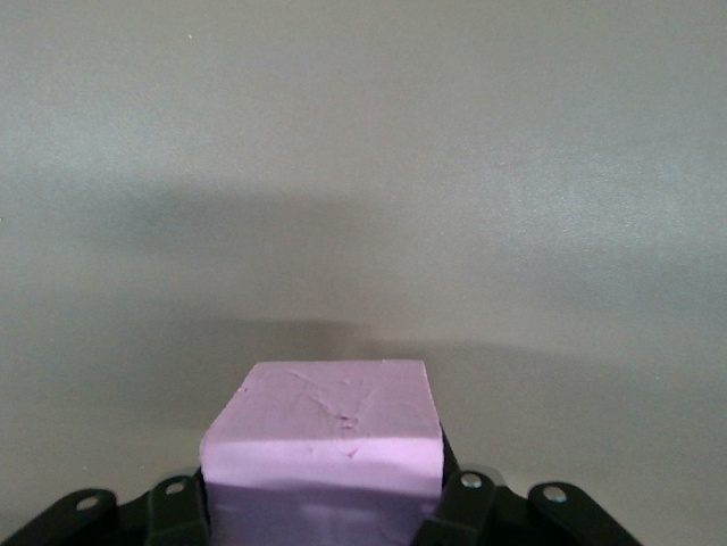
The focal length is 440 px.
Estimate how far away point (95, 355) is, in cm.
24.4
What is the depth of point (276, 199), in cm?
22.4
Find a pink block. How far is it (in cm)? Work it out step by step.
Location: (322, 454)
Endpoints: (201, 453), (442, 453)
Size in the image = 442 - 201 = 241 px
Actual size ≈ 6.0 cm
Depth = focal length × actual size / size in the image = 440 × 6.0 / 241 = 11.0 cm
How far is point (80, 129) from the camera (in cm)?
22.5
